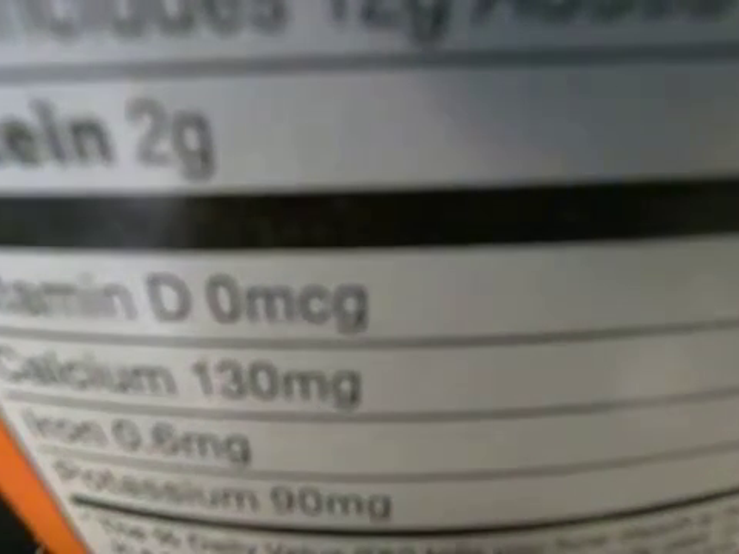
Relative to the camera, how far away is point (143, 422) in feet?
0.10

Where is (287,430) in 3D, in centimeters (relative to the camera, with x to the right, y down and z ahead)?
(-0.5, 0.9, 2.9)

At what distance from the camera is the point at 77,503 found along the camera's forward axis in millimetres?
35

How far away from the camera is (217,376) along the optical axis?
28mm

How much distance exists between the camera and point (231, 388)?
29 mm

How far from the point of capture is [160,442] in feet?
0.10

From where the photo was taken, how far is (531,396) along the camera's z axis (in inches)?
1.13

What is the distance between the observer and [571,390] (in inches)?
1.13

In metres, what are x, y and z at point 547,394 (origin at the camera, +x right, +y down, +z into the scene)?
(0.010, 0.007, 0.029)

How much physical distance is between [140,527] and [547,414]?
0.096 feet

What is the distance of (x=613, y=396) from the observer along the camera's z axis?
0.092 feet

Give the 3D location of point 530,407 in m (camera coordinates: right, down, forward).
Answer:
(0.009, 0.008, 0.029)

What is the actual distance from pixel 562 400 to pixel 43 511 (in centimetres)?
3.6

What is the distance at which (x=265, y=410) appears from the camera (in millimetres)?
29
